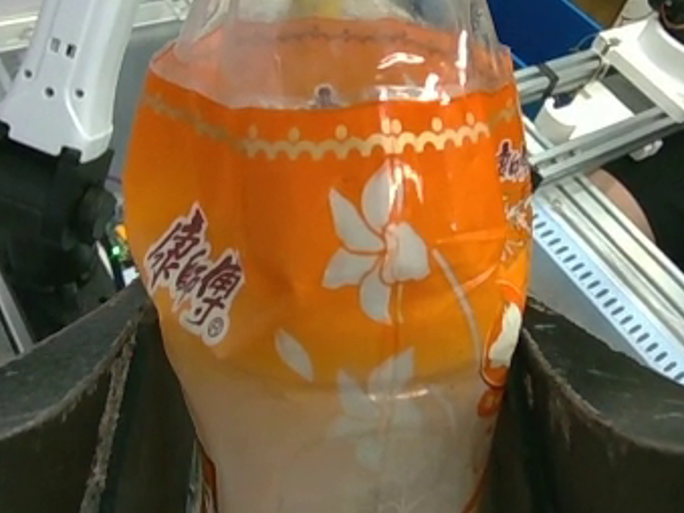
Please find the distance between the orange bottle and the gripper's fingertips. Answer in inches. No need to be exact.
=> 3 in
